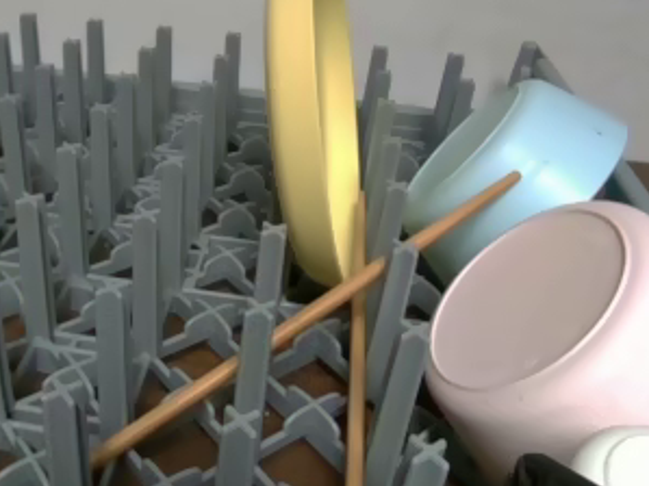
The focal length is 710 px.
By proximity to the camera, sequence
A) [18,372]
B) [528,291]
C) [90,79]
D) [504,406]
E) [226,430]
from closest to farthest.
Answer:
[226,430]
[504,406]
[528,291]
[18,372]
[90,79]

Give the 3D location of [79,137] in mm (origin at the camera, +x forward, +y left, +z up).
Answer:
(506, 184, 79)

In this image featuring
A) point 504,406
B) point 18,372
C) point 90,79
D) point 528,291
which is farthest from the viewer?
point 90,79

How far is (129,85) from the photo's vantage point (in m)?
0.548

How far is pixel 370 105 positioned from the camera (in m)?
0.544

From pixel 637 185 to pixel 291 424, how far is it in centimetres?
19.3

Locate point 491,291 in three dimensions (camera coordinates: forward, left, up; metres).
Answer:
(0.286, -0.062, -0.019)

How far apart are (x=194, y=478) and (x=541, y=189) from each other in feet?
0.633

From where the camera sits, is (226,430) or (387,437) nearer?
(226,430)

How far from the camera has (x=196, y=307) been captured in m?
0.361

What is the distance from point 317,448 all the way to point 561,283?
0.384ft

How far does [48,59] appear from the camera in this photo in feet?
1.895

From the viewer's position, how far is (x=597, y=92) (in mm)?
602

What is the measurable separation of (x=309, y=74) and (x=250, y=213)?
178 millimetres

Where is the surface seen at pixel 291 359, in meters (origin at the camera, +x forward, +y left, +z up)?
(0.341, 0.017, -0.056)

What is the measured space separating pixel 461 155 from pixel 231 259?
0.436 feet

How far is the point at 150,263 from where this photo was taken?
31.6 cm

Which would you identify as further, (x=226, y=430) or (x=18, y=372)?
(x=18, y=372)

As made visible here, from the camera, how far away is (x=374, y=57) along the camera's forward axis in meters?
0.561

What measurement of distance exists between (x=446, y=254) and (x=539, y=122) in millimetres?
72

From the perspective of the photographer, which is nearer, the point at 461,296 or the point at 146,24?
the point at 461,296

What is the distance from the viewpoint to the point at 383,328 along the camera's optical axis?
0.312 metres

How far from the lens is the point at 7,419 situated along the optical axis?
278 mm
